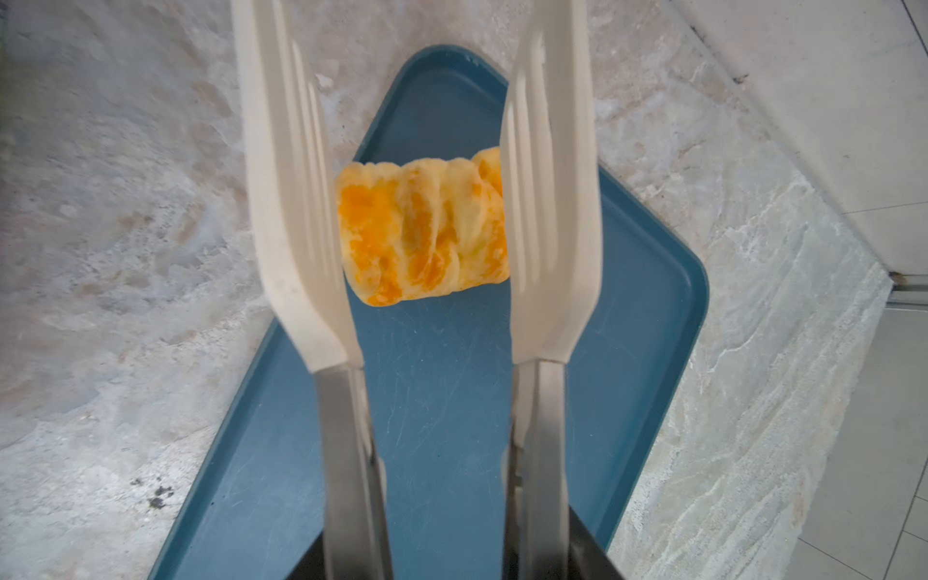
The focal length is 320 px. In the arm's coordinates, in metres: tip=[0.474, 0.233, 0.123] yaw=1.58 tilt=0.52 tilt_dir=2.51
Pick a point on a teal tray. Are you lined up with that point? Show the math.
Teal tray: pixel (442, 402)
Where the gripper would land: (388, 397)
Gap right in the image ≈ 0.033 m
Gap up in the image ≈ -0.006 m
Image right, in the arm's axes = (cos(yaw), sin(yaw)) = (cos(1.58), sin(1.58)) = (-0.009, 1.000)
Image up, in the arm's axes = (-sin(yaw), cos(yaw)) = (-1.000, -0.009)
Move = gap right · image right + gap up · image up = 0.033 · (-0.009, 1.000) + (-0.006) · (-1.000, -0.009) = (0.006, 0.033) m
New position = tip + move = (0.474, 0.233) + (0.006, 0.033) = (0.480, 0.266) m
Distance to move = √(0.006² + 0.033²) = 0.034 m
Lined up (within 0.02 m)? 0.034 ≥ 0.02, so no
